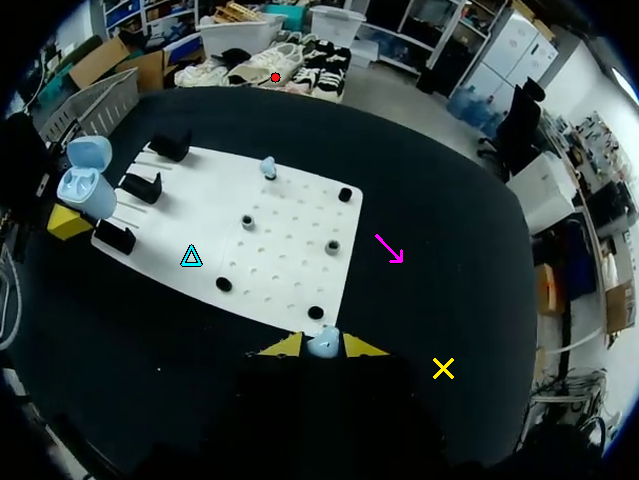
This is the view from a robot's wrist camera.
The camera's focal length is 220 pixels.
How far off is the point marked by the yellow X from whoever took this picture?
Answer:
18.3 cm
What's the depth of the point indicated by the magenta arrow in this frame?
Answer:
22.2 cm
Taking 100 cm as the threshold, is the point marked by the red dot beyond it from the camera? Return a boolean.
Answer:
False
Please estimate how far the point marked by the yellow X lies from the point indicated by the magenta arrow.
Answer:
13.2 cm
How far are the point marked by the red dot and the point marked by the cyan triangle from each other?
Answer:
76.7 cm
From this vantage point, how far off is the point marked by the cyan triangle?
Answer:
18.0 cm
